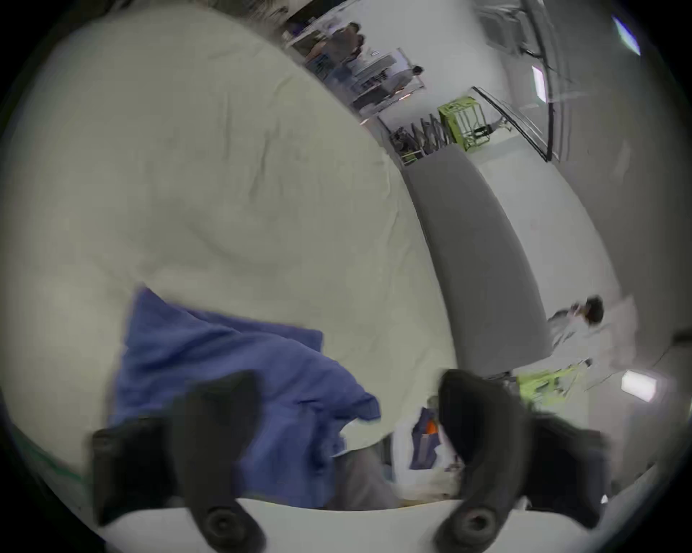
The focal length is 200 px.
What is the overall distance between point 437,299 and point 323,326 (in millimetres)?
731

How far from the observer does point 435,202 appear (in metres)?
1.17

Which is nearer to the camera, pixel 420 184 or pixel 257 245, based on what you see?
pixel 257 245

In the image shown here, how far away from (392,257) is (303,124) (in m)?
0.50

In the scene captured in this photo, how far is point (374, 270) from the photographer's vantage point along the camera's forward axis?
51.0cm

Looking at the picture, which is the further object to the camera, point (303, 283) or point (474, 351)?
point (474, 351)

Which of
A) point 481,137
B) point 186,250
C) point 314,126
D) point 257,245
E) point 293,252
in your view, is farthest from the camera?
point 481,137

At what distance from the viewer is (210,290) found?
0.660ft

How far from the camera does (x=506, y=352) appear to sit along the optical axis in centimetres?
72.4

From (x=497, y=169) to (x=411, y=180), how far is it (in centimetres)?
740.8

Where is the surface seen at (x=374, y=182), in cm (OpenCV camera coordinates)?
(11.3, -38.5, 77.3)

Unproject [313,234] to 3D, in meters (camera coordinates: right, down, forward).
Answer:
(-0.062, -0.080, 0.375)

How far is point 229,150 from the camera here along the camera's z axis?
26.6 cm

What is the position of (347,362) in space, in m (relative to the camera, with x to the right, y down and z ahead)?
(0.003, 0.145, 0.329)

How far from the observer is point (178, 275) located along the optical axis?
17.5cm

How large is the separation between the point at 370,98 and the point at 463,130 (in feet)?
13.16

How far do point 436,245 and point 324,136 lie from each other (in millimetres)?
845

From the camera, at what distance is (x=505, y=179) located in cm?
533.8

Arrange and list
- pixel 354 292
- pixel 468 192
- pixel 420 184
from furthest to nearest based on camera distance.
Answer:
pixel 420 184 > pixel 468 192 > pixel 354 292

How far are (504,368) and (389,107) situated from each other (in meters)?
7.74

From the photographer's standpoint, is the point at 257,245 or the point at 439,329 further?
the point at 439,329

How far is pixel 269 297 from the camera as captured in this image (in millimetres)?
261

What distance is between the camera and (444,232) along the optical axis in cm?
108.7
